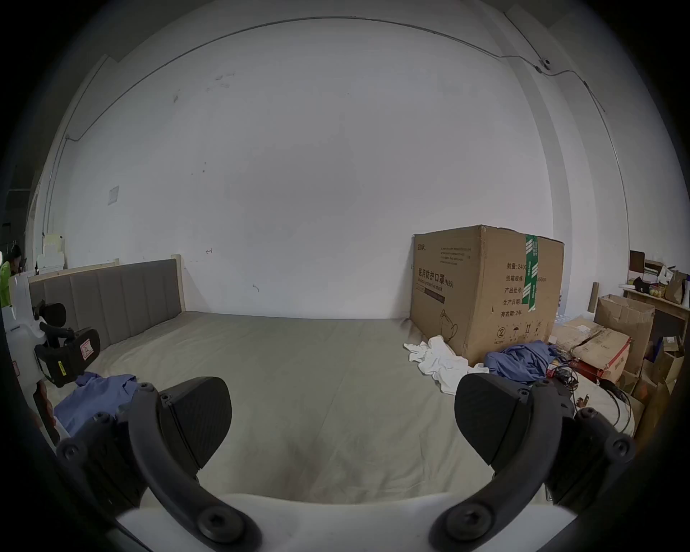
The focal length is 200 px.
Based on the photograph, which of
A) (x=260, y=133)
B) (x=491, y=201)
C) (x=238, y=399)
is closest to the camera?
(x=238, y=399)

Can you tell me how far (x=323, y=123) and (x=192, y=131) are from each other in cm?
101.3

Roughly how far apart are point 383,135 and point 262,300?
1.240 metres

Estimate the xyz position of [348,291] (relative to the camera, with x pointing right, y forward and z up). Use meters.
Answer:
(0.021, 1.163, -0.084)

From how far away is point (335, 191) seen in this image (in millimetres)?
1083

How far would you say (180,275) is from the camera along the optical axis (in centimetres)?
110.3

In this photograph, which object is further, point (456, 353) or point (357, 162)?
point (357, 162)

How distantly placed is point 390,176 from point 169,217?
4.988ft

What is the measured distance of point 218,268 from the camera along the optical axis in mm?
1125

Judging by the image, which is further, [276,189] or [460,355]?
[276,189]

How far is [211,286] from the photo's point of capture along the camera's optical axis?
3.732ft

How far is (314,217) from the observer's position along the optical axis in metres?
1.102

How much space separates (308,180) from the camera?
1070 mm

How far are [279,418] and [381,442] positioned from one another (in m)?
0.243

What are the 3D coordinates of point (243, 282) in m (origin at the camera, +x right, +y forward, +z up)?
(-0.619, 1.141, -0.035)

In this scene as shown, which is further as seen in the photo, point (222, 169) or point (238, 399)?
point (222, 169)

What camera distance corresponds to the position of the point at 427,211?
1.106 m

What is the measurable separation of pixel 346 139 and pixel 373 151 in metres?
0.174

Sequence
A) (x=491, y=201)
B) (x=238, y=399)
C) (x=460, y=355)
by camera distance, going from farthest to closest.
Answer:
(x=491, y=201) → (x=460, y=355) → (x=238, y=399)

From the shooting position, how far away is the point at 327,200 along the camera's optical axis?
3.576 feet

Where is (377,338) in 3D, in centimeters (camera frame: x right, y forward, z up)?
(14.8, 88.7, -28.0)

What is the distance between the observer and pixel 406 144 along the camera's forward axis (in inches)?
41.02

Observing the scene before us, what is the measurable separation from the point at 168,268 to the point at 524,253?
1.788 m
